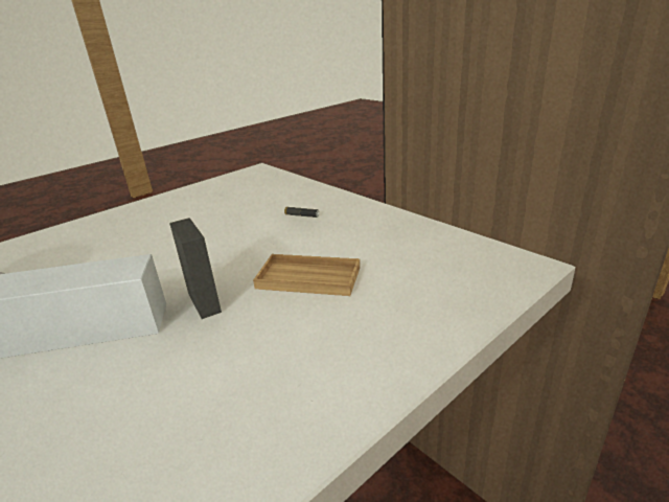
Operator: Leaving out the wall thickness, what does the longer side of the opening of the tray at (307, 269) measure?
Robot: 9 cm
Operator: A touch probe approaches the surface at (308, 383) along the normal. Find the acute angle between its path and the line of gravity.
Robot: 0°
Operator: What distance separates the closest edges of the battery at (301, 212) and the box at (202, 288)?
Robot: 17 cm
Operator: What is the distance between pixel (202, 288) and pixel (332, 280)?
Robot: 12 cm
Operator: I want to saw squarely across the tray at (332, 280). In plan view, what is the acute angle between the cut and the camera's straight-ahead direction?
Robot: 13°
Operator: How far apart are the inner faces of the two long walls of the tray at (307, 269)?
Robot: 5 cm
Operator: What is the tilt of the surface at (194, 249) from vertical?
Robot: 0°
